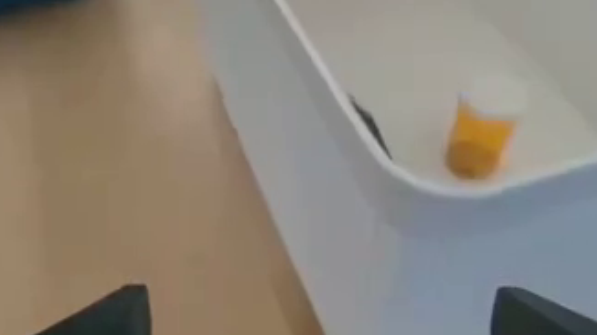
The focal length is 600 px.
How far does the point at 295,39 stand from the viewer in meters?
0.210

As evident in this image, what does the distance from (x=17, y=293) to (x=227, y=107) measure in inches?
7.98

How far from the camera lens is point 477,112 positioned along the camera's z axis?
0.415 metres

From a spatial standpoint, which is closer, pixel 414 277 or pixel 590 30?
pixel 414 277

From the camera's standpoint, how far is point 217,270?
389 millimetres

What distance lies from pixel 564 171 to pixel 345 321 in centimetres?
14.1

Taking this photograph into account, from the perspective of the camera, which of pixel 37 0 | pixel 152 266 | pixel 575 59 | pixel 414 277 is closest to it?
pixel 414 277

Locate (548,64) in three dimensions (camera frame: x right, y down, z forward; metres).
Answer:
(0.202, -0.082, 0.501)

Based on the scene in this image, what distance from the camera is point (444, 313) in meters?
0.226

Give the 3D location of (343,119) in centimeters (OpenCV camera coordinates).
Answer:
(1.3, -1.4, 18.6)

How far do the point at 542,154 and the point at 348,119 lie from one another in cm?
32.5

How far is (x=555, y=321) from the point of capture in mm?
88

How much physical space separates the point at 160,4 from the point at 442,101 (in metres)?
0.294

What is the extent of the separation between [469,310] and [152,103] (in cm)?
34.7

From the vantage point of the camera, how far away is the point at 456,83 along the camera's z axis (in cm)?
51.2

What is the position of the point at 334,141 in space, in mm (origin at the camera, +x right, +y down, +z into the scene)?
(12, -8, 202)

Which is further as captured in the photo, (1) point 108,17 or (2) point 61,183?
(1) point 108,17

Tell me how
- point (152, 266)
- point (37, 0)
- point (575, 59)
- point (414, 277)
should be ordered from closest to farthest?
point (414, 277), point (152, 266), point (575, 59), point (37, 0)

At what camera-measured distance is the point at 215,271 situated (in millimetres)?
388

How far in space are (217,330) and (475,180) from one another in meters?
0.219

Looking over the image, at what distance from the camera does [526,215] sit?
17.7 centimetres

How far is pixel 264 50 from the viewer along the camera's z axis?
26.3 cm

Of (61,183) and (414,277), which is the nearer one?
(414,277)
